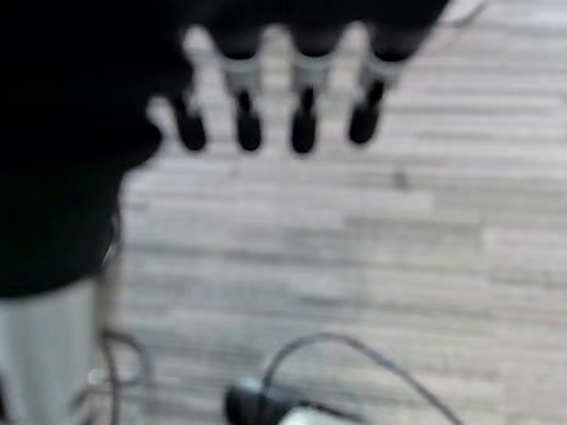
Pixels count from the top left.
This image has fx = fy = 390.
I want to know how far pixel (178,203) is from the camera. 667 millimetres
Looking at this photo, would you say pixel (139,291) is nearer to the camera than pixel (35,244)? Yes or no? no
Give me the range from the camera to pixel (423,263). 591 millimetres
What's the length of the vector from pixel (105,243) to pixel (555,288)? 623 millimetres
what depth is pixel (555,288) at 558 millimetres
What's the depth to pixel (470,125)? 686 millimetres
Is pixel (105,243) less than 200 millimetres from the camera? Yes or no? yes
